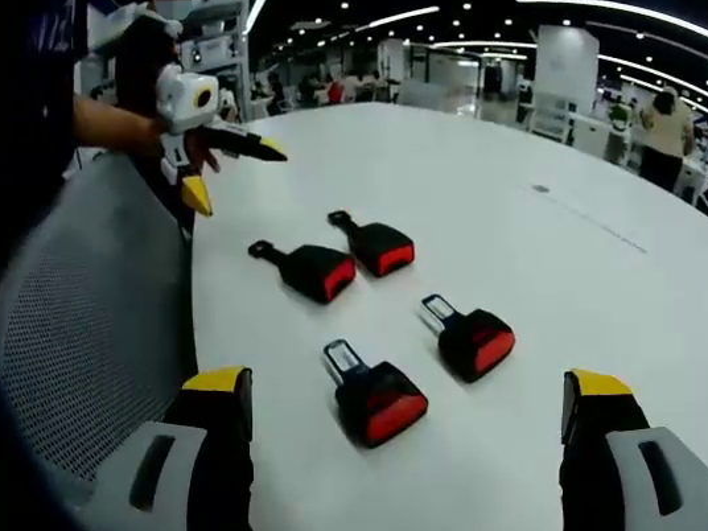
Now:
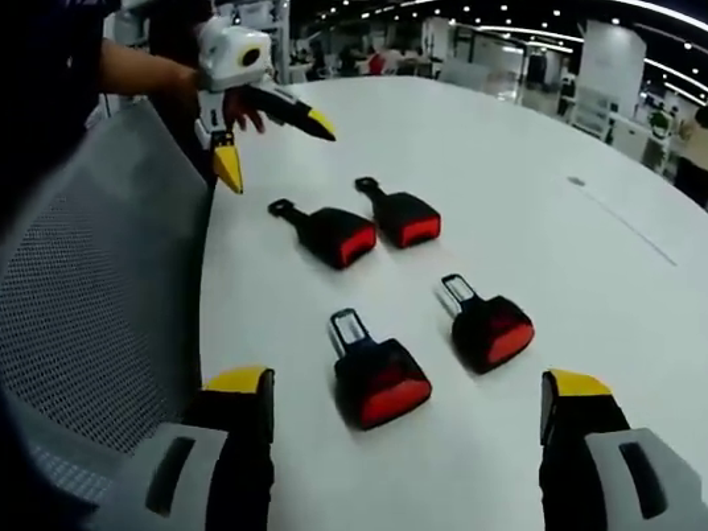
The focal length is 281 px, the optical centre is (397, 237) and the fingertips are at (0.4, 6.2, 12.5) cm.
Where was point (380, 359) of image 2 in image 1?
[376, 382]
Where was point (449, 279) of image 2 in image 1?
[429, 300]
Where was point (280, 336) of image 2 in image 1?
[278, 371]
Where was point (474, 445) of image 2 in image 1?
[475, 449]
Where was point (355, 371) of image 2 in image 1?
[355, 396]
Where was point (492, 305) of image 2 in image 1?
[472, 319]
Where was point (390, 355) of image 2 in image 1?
[384, 377]
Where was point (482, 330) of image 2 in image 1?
[467, 343]
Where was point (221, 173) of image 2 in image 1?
[191, 202]
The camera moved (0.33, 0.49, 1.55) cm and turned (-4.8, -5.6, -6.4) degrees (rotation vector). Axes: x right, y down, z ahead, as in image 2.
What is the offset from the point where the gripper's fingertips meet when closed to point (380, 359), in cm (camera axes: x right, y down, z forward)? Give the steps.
Same point in image 1: (376, 382)
Lens distortion: too large to triangulate
Estimated depth ≈ 16.0 cm
Right of the camera ≈ -1.0 cm
Down from the camera ≈ 7.5 cm
From the fingertips = (right, down, depth) − fingertips = (-1.0, 7.5, 16.0) − (0.4, 6.2, 12.5) = (-1.4, 1.3, 3.5) cm
Is that point where the fingertips would close? no
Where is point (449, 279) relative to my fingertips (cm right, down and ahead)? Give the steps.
Same point in image 1: (429, 300)
Lens distortion: small
Corrected for the turn = (429, 300) rotated by (4.8, 5.6, 6.4) degrees = (450, 281)
Disparity in y = 281 − 279 = 2 px, too small to triangulate
Estimated depth ≈ 24.1 cm
Right of the camera ≈ 4.6 cm
Down from the camera ≈ 3.7 cm
From the fingertips = (right, down, depth) − fingertips = (4.6, 3.7, 24.1) − (0.4, 6.2, 12.5) = (4.2, -2.5, 11.6) cm
Is that point where the fingertips would close? no
